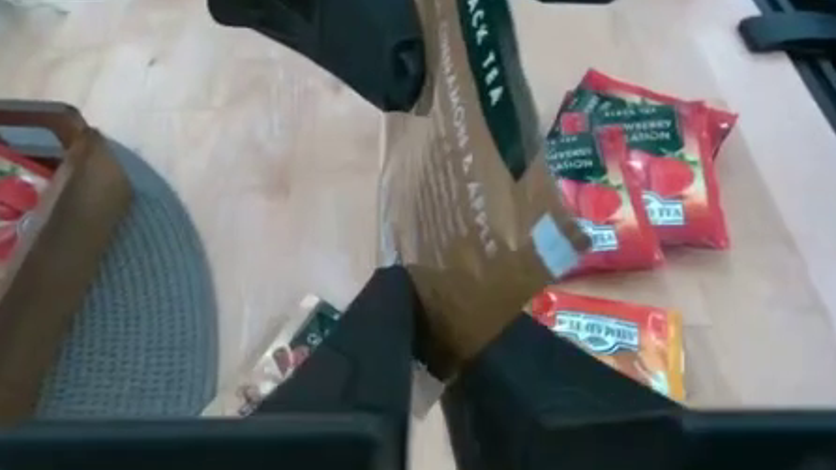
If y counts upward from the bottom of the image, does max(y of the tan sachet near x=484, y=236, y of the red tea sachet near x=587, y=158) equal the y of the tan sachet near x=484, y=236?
No

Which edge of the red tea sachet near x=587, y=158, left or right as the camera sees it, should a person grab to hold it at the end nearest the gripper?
Left

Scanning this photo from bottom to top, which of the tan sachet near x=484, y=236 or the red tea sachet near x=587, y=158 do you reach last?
The red tea sachet

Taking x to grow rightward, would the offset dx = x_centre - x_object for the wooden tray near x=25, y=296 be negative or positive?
Positive

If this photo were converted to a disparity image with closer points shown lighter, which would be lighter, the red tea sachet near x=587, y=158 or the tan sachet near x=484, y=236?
The tan sachet

